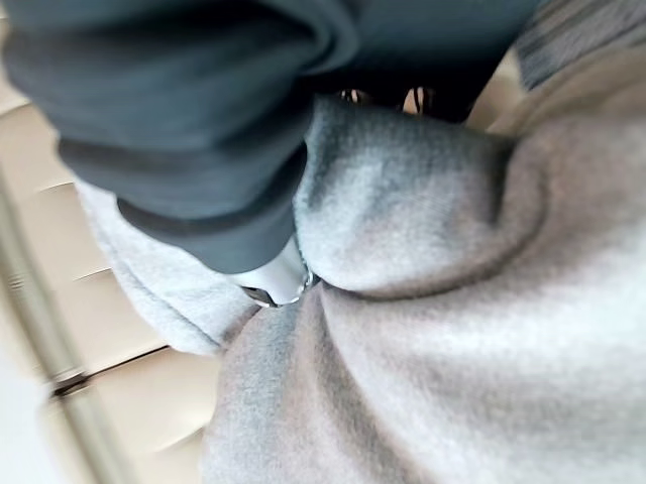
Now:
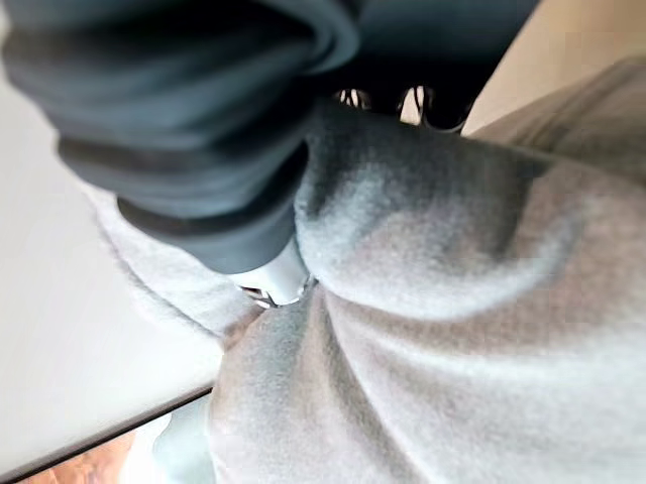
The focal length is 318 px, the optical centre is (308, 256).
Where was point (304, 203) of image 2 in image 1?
moved
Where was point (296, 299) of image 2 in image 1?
moved
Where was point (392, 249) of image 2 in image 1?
moved
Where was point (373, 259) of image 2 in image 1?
moved
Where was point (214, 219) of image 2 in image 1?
on the gripper
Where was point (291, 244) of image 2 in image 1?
moved
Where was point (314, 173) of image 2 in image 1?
moved
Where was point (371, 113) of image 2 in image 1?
on the gripper
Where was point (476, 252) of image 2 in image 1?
moved
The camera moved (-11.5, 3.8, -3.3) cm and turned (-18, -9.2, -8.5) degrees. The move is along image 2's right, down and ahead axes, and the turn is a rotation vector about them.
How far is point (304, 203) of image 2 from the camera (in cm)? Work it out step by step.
Match in image 1: it moved, so can't triangulate
Depth by eye ≈ 8.1 cm
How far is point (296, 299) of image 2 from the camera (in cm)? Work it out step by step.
Match in image 1: it moved, so can't triangulate
Depth by eye ≈ 10.9 cm
